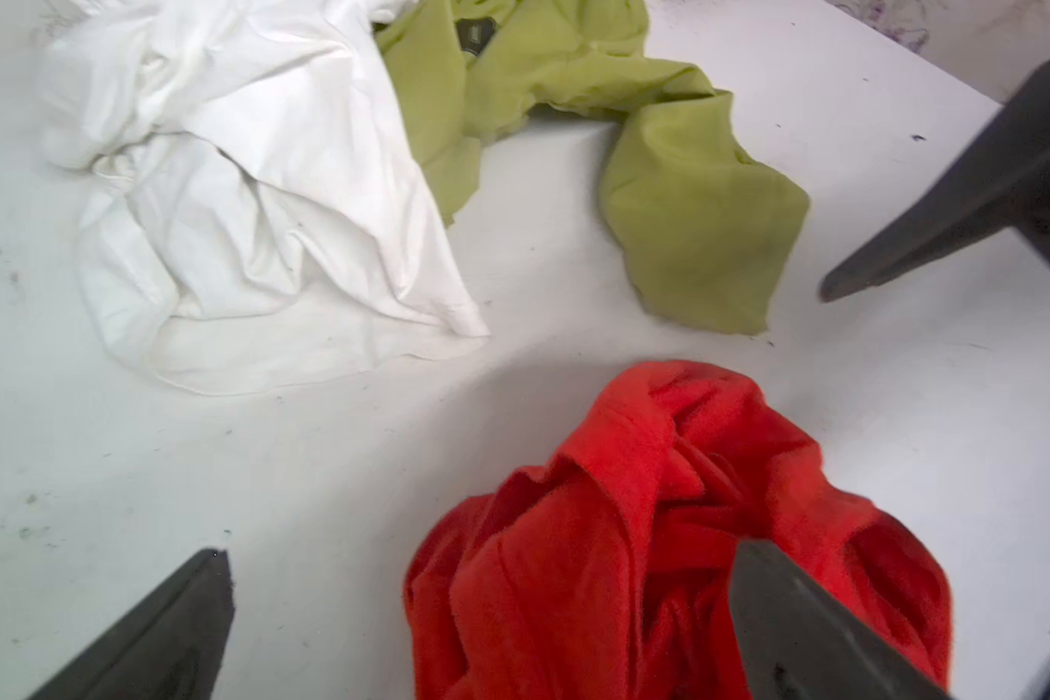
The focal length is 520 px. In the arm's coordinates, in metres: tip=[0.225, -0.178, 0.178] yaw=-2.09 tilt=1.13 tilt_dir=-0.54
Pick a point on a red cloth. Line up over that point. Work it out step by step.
Red cloth: at (564, 588)
Spot straight below the gripper: (468, 638)
Error right in the picture ≈ 0.028 m
Error up in the picture ≈ 0.009 m
Picture right, in the arm's axes = (cos(yaw), sin(yaw)) = (cos(-2.09), sin(-2.09)) = (-0.496, -0.868)
Picture up, in the arm's axes = (-sin(yaw), cos(yaw)) = (0.868, -0.496)
Move = error right × picture right + error up × picture up = 0.028 × (-0.496, -0.868) + 0.009 × (0.868, -0.496) = (-0.006, -0.029) m
Goal = tip + move = (0.225, -0.178) + (-0.006, -0.029) = (0.219, -0.207) m
Distance to move = √((-0.006)² + (-0.029)²) = 0.030 m
Lined up before the move (within 0.02 m)? 0.030 ≥ 0.02, so no
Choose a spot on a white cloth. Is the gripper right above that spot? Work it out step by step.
White cloth: at (267, 262)
Spot straight below the gripper: (468, 638)
Error right in the picture ≈ -0.114 m
Error up in the picture ≈ 0.171 m
Picture right, in the arm's axes = (cos(yaw), sin(yaw)) = (cos(-2.09), sin(-2.09)) = (-0.496, -0.868)
Picture up, in the arm's axes = (-sin(yaw), cos(yaw)) = (0.868, -0.496)
Move = error right × picture right + error up × picture up = -0.114 × (-0.496, -0.868) + 0.171 × (0.868, -0.496) = (0.205, 0.014) m
Goal = tip + move = (0.225, -0.178) + (0.205, 0.014) = (0.430, -0.164) m
Distance to move = √(0.205² + 0.014²) = 0.205 m
Lined up (within 0.02 m)? 0.205 ≥ 0.02, so no
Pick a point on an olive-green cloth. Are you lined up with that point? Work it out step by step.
Olive-green cloth: at (702, 211)
Spot straight below the gripper: (468, 638)
Error right in the picture ≈ 0.147 m
Error up in the picture ≈ 0.213 m
Picture right, in the arm's axes = (cos(yaw), sin(yaw)) = (cos(-2.09), sin(-2.09)) = (-0.496, -0.868)
Picture up, in the arm's axes = (-sin(yaw), cos(yaw)) = (0.868, -0.496)
Move = error right × picture right + error up × picture up = 0.147 × (-0.496, -0.868) + 0.213 × (0.868, -0.496) = (0.112, -0.233) m
Goal = tip + move = (0.225, -0.178) + (0.112, -0.233) = (0.337, -0.411) m
Distance to move = √(0.112² + (-0.233)²) = 0.259 m
Lined up (within 0.02 m)? 0.259 ≥ 0.02, so no
